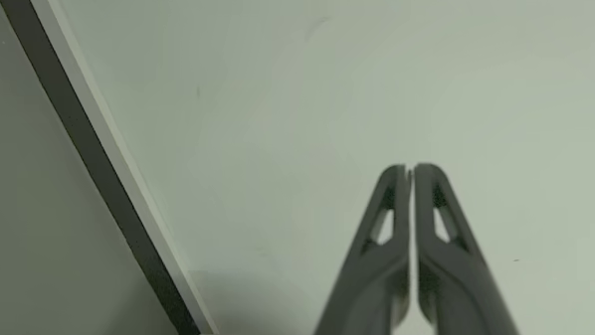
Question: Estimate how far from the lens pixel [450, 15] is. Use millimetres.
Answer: 529 mm.

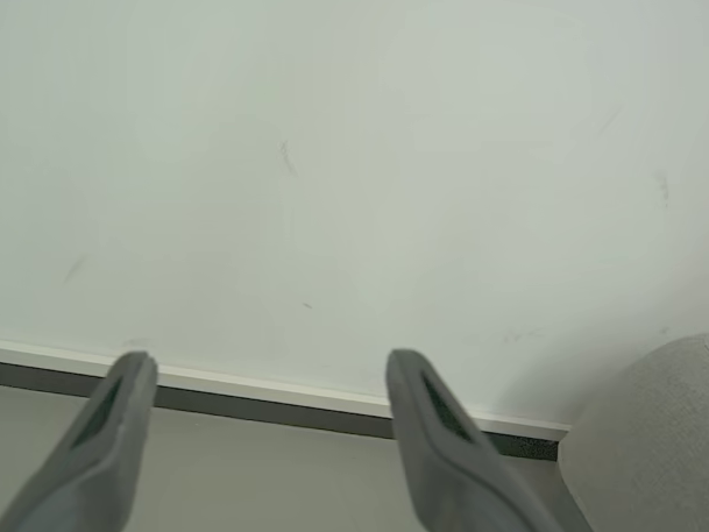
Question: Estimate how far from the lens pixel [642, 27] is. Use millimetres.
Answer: 623 mm.

